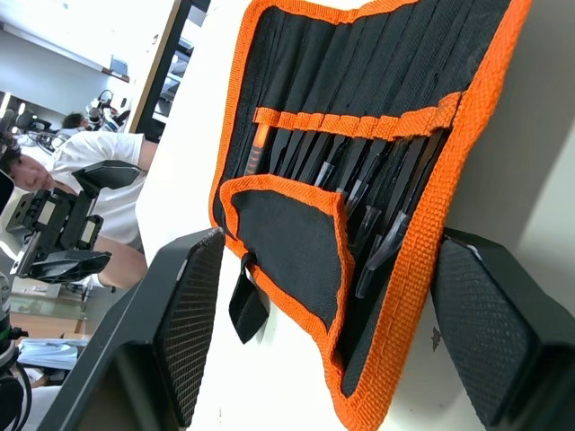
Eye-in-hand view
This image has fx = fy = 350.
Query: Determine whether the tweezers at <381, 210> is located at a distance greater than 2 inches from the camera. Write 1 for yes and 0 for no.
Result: 1
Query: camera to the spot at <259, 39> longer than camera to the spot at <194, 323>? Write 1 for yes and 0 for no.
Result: 1
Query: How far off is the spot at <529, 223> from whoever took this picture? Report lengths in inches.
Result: 3.5 inches
